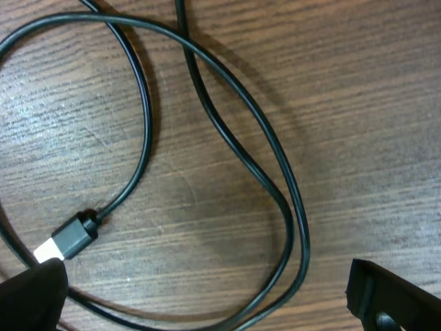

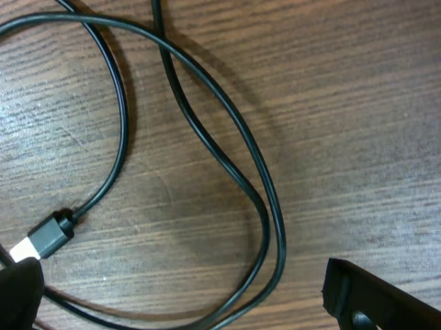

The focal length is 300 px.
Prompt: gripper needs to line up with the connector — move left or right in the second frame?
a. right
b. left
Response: b

